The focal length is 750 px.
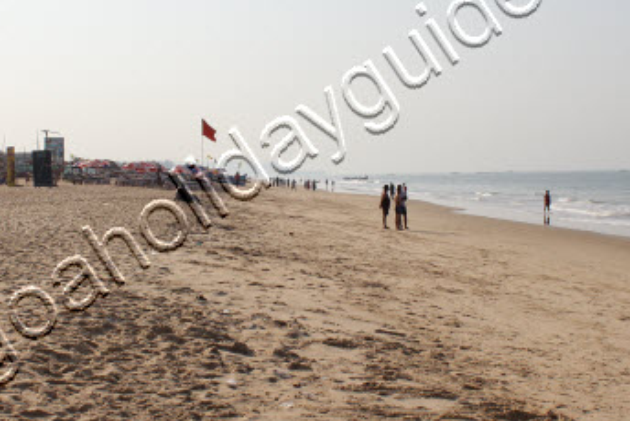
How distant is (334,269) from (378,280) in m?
1.00

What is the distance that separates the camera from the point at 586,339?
9.82 m

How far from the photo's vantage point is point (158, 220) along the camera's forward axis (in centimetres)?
1958

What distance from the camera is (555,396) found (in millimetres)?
6997

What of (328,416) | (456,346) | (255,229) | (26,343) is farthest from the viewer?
(255,229)

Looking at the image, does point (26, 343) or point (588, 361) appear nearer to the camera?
point (26, 343)

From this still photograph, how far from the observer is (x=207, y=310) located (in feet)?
28.6

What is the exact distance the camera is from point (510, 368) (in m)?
7.85

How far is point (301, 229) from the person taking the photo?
22641 millimetres

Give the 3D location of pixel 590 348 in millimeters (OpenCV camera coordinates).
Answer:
(3287, 1651, 9262)

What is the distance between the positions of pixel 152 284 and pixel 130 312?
1.57 meters

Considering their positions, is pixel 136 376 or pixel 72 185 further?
pixel 72 185

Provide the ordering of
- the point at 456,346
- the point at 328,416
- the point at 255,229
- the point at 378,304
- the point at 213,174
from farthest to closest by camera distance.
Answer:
the point at 213,174 > the point at 255,229 > the point at 378,304 > the point at 456,346 > the point at 328,416

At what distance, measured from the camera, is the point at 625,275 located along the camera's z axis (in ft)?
56.8

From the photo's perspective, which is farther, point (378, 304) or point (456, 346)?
point (378, 304)

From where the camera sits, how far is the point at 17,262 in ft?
36.8

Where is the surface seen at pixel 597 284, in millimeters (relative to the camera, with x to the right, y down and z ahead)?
(5623, 1471, 15385)

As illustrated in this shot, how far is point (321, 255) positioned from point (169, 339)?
333 inches

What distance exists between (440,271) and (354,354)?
7869 mm

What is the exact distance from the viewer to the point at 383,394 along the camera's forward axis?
255 inches

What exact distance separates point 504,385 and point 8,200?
24.9 metres

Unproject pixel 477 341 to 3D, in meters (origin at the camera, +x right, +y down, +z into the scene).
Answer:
(1.88, 1.53, 8.95)

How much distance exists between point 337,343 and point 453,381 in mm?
1379
